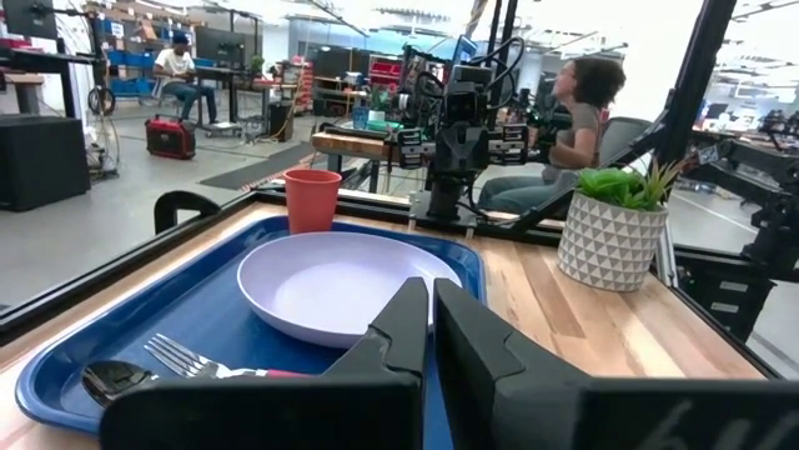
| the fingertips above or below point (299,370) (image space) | above |
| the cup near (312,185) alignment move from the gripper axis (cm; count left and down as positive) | [13, 7] |
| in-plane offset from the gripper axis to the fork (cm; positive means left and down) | [19, 17] |
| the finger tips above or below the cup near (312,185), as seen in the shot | below |
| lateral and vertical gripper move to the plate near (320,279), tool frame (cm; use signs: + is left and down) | [11, 17] |
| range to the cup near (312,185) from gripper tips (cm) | 43 |
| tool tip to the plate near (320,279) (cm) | 39 |
